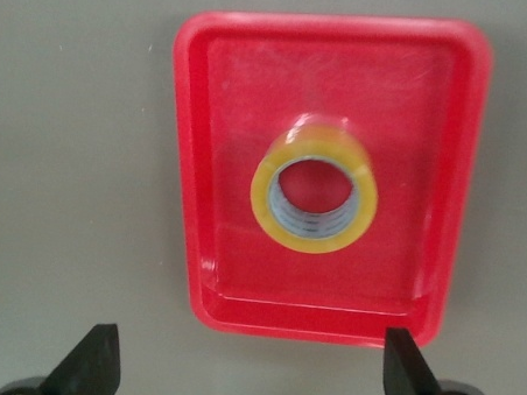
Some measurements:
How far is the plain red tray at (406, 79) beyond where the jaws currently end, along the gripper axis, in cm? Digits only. 24.9
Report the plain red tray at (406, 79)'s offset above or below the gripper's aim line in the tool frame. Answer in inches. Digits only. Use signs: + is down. -4.5
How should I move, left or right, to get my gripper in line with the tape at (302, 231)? right
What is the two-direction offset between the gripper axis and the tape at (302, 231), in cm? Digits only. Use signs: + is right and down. (2.8, 2.4)
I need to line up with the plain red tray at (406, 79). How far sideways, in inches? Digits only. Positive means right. 4.7
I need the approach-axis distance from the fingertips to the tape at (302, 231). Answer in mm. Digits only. 259
